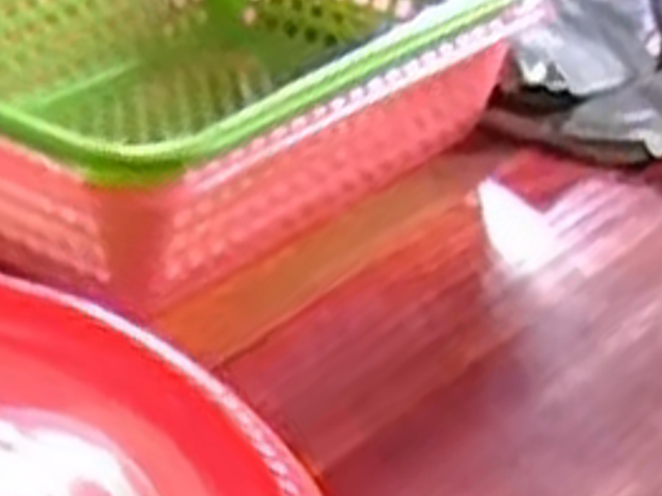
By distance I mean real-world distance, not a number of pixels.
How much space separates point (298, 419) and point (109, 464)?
0.667ft

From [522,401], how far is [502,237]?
0.13 metres

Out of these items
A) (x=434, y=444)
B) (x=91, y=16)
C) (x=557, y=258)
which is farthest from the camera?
(x=91, y=16)

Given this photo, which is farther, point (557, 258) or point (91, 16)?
point (91, 16)

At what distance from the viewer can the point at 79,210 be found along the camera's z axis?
74.3 cm

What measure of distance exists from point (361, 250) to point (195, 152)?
0.468ft

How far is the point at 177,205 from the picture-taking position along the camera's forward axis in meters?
0.74

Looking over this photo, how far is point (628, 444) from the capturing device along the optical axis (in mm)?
728

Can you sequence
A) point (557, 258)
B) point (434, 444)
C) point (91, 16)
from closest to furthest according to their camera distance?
point (434, 444) < point (557, 258) < point (91, 16)

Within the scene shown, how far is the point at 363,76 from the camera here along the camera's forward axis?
0.82 meters

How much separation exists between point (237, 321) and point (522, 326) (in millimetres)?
124

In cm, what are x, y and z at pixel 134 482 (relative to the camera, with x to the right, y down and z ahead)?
(-5.5, 6.6, 53.3)

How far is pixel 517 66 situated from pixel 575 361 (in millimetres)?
214

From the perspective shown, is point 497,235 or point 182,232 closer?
point 182,232

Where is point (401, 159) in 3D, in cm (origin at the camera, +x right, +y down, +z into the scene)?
(3.2, -4.1, 88.8)

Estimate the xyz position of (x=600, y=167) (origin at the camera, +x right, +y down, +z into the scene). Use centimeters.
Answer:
(12.8, -3.8, 92.2)

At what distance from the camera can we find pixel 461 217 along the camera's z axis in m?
0.88

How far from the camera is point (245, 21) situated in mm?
1016

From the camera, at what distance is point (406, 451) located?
71.5cm

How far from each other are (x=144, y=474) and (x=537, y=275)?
34.1cm

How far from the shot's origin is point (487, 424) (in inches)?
28.94

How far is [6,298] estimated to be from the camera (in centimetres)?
56.9
